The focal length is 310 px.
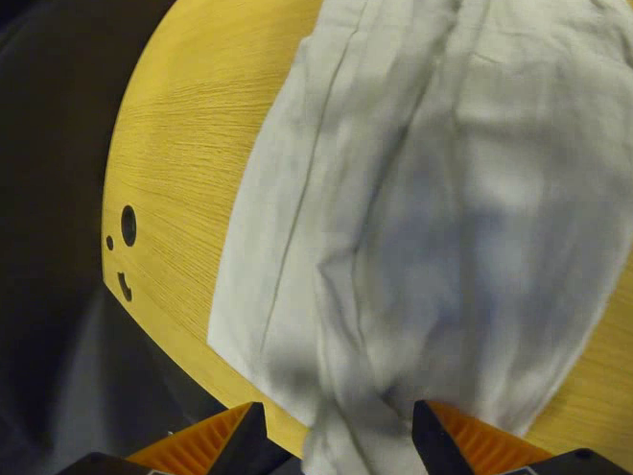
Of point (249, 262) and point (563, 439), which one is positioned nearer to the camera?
point (563, 439)

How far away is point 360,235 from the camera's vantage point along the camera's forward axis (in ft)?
0.498

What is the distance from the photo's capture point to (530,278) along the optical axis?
0.103 metres

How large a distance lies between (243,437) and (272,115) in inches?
7.99

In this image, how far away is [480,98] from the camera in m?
0.112

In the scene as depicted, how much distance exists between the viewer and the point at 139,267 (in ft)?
1.079

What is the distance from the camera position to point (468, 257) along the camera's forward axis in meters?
0.120

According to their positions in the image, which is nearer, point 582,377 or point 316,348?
point 582,377

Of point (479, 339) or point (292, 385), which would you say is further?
point (292, 385)

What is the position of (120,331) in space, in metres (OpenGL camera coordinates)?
(-0.332, -0.164, -0.414)

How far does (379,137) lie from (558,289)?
0.372ft

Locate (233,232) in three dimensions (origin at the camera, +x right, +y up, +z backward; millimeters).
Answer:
(-58, 5, -209)

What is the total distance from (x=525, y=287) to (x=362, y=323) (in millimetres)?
84

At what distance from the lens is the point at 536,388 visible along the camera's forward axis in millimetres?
98

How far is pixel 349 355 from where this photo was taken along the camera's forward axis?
6.03 inches

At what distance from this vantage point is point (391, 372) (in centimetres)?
14.2

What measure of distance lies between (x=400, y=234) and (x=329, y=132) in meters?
0.075

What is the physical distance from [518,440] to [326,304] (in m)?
0.121

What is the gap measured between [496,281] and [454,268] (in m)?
0.020

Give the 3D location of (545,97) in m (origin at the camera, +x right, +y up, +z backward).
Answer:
(0.096, 0.075, -0.093)

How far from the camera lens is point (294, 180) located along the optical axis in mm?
176
